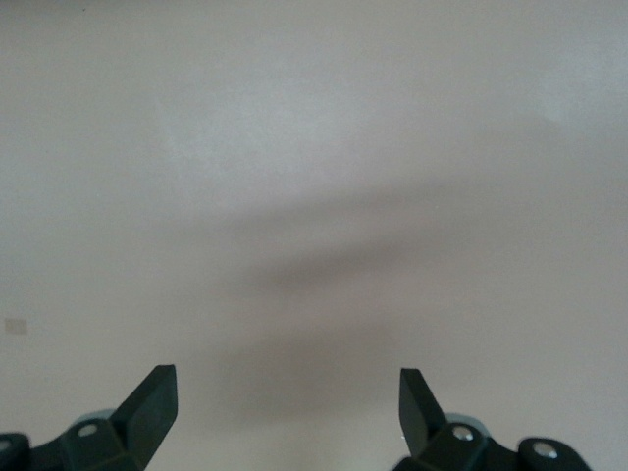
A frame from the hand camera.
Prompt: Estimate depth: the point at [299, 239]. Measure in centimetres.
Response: roughly 55.6 centimetres

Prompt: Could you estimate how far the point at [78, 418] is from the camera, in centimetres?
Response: roughly 58.6 centimetres

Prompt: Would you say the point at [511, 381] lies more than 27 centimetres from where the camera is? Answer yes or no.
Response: yes

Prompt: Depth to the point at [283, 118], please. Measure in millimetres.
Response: roughly 523 millimetres

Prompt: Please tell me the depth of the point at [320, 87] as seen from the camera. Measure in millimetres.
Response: roughly 518 millimetres

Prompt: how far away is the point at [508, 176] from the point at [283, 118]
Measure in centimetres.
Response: roughly 34.0 centimetres

